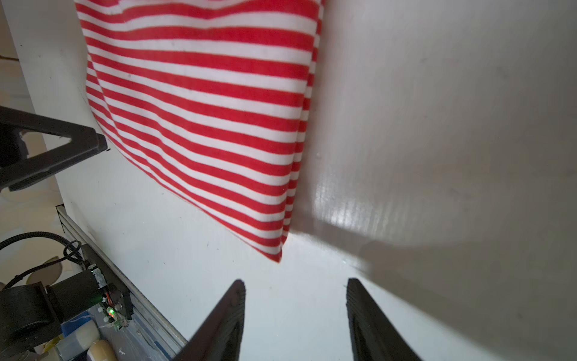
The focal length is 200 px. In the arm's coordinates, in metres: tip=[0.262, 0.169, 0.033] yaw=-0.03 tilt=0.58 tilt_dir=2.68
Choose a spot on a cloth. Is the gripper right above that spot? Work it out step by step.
Cloth: at (201, 70)
Spot straight below the gripper: (315, 259)
Offset right in the image ≈ -0.040 m
Offset up in the image ≈ 0.092 m
Image right, in the arm's axes = (cos(yaw), sin(yaw)) = (cos(-0.03), sin(-0.03)) = (1.000, -0.030)
Image up, in the arm's axes = (-sin(yaw), cos(yaw)) = (0.030, 1.000)
Move = offset right * image right + offset up * image up = -0.040 * (1.000, -0.030) + 0.092 * (0.030, 1.000) = (-0.037, 0.093) m
Goal = tip + move = (0.262, 0.169) + (-0.037, 0.093) = (0.225, 0.262) m
Length of the move = sqrt((-0.037)^2 + 0.093^2) = 0.100 m
Lined up (within 0.02 m)? 0.100 >= 0.02, so no
